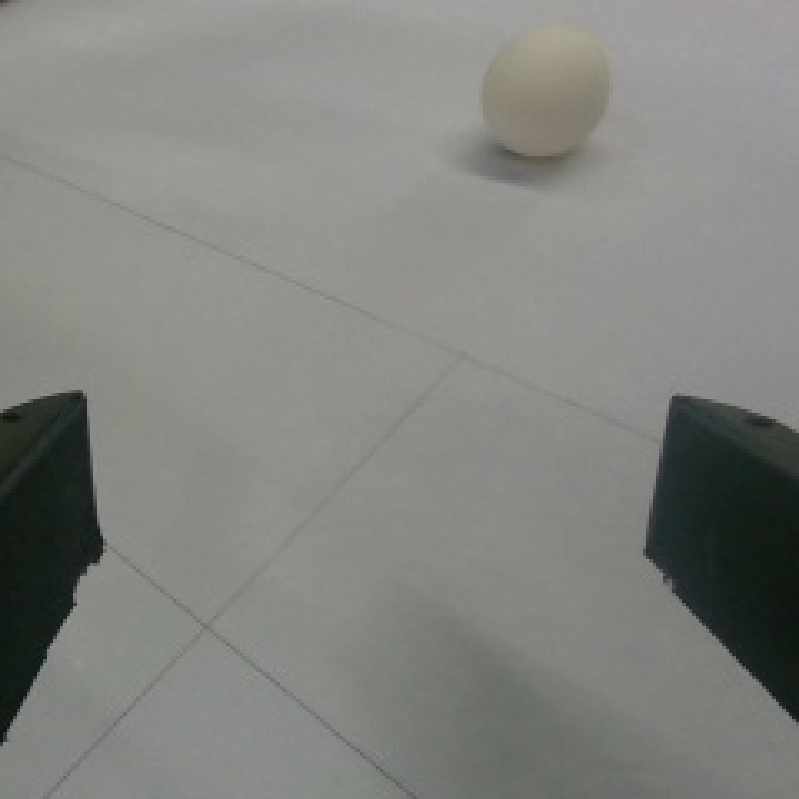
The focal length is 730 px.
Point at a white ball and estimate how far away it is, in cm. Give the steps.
Pixel: (547, 74)
Endpoints: (484, 91), (607, 91)
Span in pixels = 607 - 484 = 123 px
Real span ≈ 3.7 cm
Distance = focal length * real span / span in pixels = 730 * 3.7 / 123 = 22.0 cm
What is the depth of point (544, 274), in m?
0.204
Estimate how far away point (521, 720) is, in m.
0.124
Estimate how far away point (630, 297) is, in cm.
19.3
